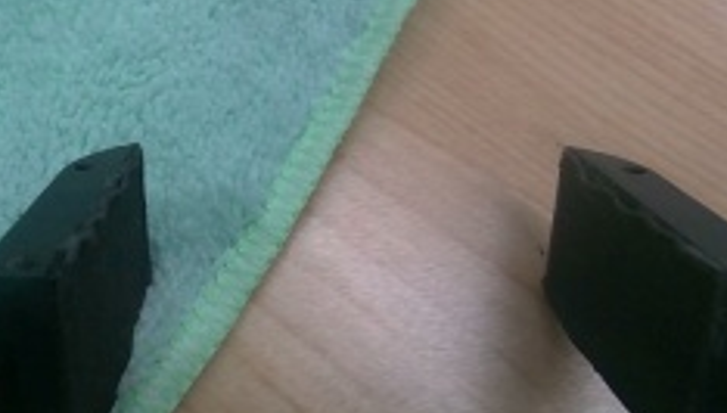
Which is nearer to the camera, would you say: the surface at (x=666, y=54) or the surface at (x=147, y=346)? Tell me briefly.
Should be the surface at (x=147, y=346).
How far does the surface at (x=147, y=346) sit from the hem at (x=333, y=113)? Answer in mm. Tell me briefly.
About 50 millimetres, straight-line.
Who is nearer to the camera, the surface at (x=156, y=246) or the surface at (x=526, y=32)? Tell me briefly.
Closer: the surface at (x=156, y=246)
